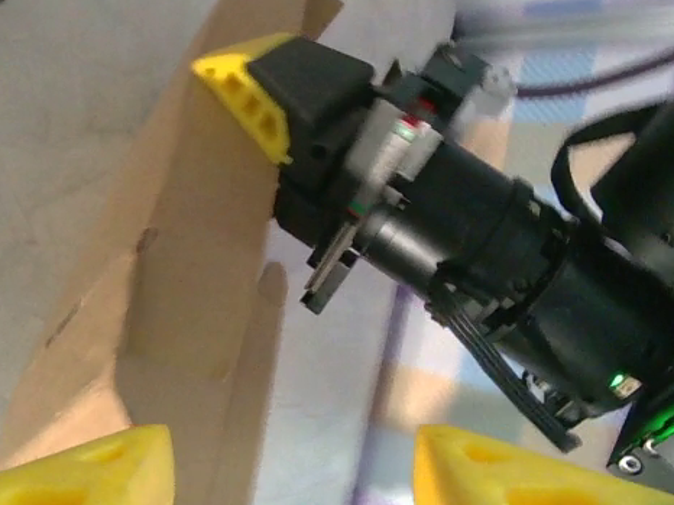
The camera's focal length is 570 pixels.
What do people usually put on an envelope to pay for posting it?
A postage stamp
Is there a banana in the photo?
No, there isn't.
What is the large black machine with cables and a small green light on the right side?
It is a robot arm.
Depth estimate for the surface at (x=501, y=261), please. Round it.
The surface at (x=501, y=261) sits about 0.19 m away.
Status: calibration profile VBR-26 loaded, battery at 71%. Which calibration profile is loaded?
The loaded calibration profile is VBR-26.
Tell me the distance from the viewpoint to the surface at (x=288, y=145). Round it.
0.20 m, roughly.
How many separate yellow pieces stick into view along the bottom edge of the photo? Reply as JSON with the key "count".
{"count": 2}
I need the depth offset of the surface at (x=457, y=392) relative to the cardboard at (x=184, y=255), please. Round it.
I'd say 0.57 m.
